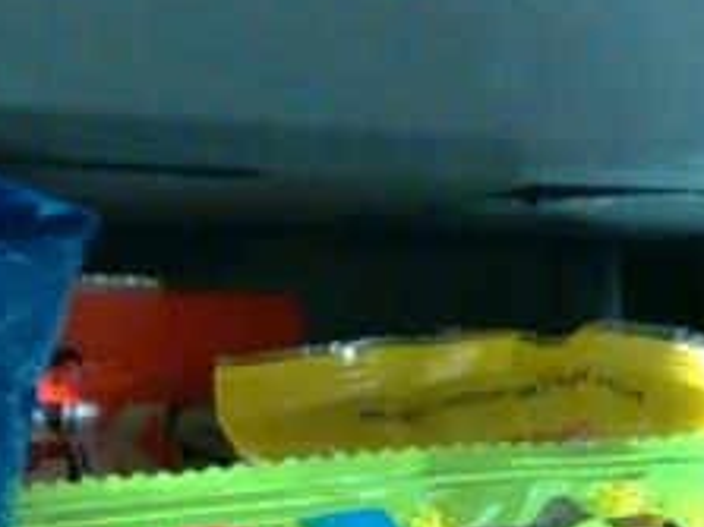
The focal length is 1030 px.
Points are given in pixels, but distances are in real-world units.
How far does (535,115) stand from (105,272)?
88 mm

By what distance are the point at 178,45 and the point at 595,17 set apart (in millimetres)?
69

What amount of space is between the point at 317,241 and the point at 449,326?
3.7 cm

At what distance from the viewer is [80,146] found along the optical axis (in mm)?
119

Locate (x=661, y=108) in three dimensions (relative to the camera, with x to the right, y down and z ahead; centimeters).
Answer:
(4.6, -2.4, 15.6)

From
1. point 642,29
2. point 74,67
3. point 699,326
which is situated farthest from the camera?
point 699,326

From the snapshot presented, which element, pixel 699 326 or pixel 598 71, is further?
pixel 699 326

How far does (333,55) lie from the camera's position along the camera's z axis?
13.6 centimetres

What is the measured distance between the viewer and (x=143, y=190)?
0.464 feet

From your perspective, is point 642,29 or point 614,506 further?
point 642,29

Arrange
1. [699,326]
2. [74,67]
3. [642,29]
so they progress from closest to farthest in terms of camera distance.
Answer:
[74,67]
[642,29]
[699,326]

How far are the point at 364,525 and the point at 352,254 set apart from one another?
94 mm

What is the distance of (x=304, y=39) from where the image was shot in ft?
0.443

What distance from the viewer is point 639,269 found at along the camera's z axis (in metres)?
0.238

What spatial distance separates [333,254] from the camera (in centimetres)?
21.2

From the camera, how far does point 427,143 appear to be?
0.453ft

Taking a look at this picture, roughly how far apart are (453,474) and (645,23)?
8.1 centimetres

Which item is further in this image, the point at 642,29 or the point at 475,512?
the point at 642,29

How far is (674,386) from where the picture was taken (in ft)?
0.589

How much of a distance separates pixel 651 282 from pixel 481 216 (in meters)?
0.077

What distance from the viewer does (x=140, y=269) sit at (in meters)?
0.194

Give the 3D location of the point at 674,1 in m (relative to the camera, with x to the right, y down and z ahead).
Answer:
(0.053, -0.043, 0.169)

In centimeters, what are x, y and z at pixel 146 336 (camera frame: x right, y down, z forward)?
(-3.4, 1.2, 17.0)
